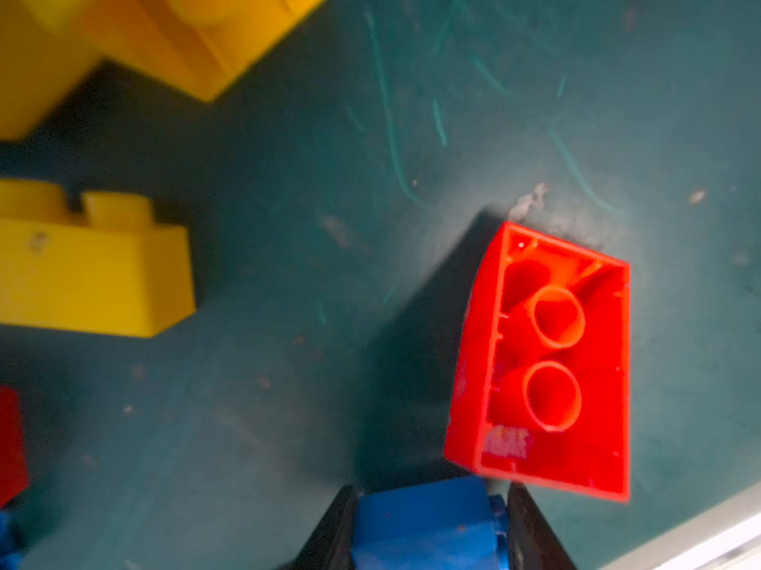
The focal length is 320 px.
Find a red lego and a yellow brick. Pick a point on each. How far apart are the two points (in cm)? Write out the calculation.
Red lego: pixel (550, 349), depth ≈ 7.1 cm
Yellow brick: pixel (71, 274), depth ≈ 6.0 cm
Gap across the image ≈ 9.5 cm
Depth gap = 7.1 - 6.0 = 1.1 cm
Straight-line distance = √(gap across the image² + depth gap²) = √(9.5² + 1.1²) = 9.6 cm
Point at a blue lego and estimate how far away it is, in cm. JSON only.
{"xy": [436, 525], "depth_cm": 8.5}
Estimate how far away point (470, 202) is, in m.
0.076
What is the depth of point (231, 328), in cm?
8.2
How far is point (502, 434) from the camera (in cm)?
7.2
